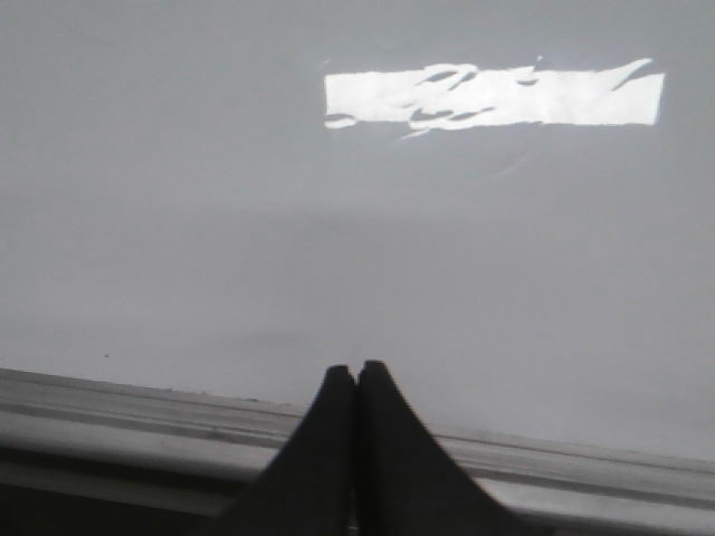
**Quick one: depth of the point at (635, 463)? Report lengths in cm.**
15

**Could you estimate how far the point at (615, 275) is from the camera? Report lengths in cm.**
17

**How distant is the point at (493, 153) from the point at (615, 275)? Report lengths in cm.**
5

**Distance of the point at (493, 153) from the lens? Report lengths in cm.**
17

**Estimate the camera's range to the point at (634, 429). Report lengths in cm.**
16

**Quick one: depth of the point at (83, 161)? Report lengths in cm.**
18

**How far off is the point at (673, 73) from whoever took this picture? Report lengths in cm.**
17

**Where along the depth axis is the point at (649, 56), counting from the camera? Report lengths in cm.**
17

